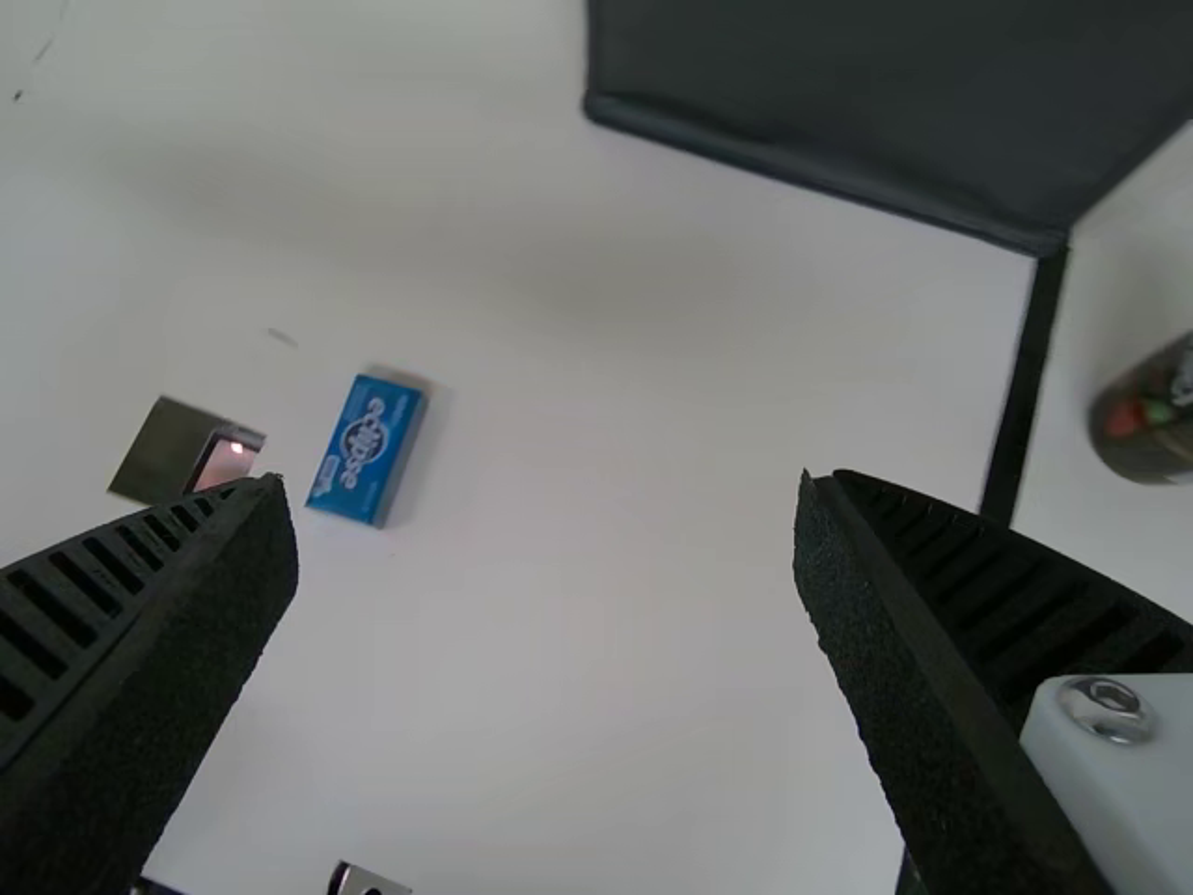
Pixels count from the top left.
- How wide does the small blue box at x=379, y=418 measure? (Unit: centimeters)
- 4.1cm
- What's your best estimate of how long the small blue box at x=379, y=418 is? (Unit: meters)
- 0.073m
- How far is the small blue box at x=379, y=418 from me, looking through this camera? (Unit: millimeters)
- 389mm
